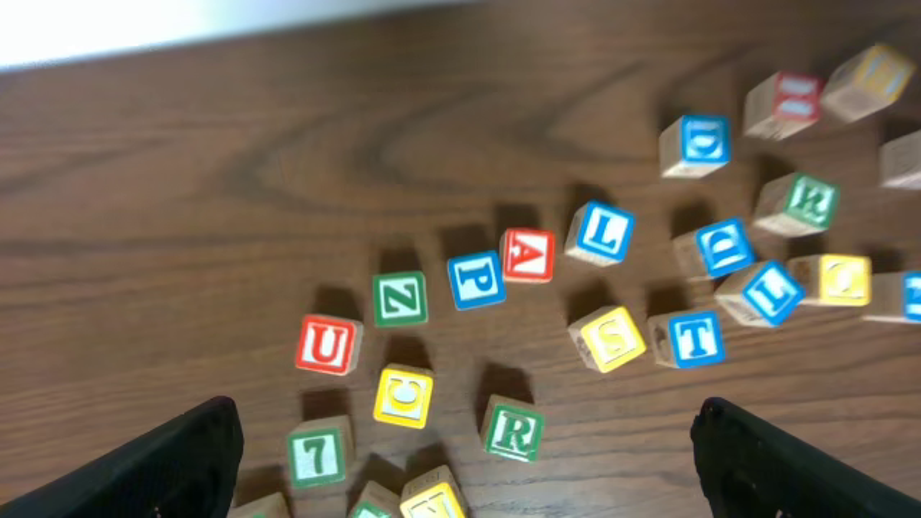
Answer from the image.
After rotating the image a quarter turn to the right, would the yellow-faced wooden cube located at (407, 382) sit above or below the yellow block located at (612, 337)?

Above

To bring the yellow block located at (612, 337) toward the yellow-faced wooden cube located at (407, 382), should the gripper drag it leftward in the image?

Yes

